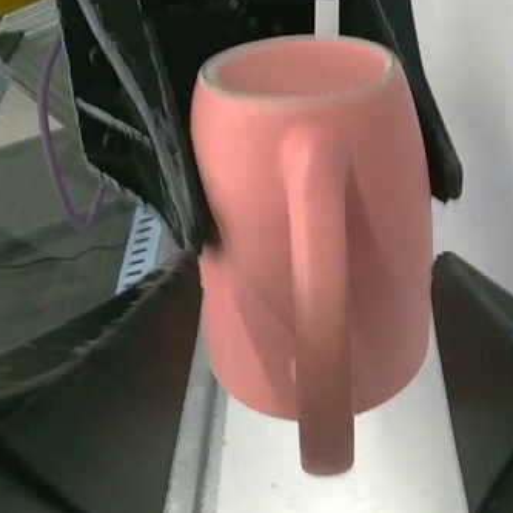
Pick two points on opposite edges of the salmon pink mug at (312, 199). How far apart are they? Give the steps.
Actual size ≈ 12.6 cm
Edges: (304, 36), (328, 473)
Apparent size = √((328 - 304)² + (473 - 36)²) = 438 px
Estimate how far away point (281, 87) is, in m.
0.177
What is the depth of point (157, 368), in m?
0.111
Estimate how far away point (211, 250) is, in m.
0.171
